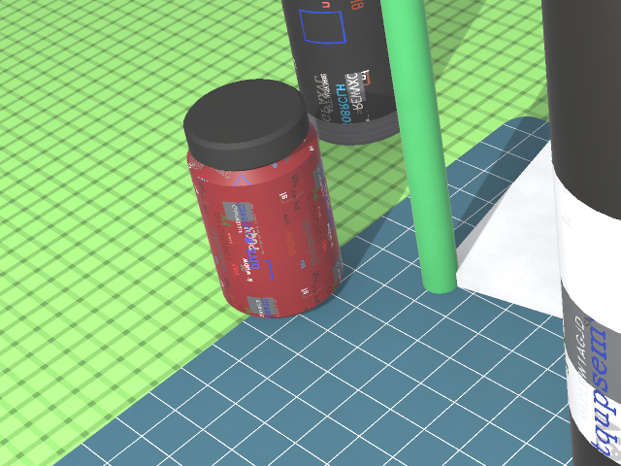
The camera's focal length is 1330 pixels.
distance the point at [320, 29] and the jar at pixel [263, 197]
The distance of the point at [320, 29] from the jar at pixel [263, 197] is about 15.1 centimetres.
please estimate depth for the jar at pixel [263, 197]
Along the camera's viewing axis, the jar at pixel [263, 197] is 59.2 centimetres out.
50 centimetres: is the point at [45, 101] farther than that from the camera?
Yep.
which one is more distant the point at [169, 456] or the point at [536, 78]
From the camera's viewpoint, the farther of the point at [169, 456] and the point at [536, 78] is the point at [536, 78].
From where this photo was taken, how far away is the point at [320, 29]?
From the look of it, the point at [320, 29] is 70.9 centimetres from the camera.
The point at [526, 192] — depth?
The point at [526, 192] appears at a camera distance of 67.6 centimetres.
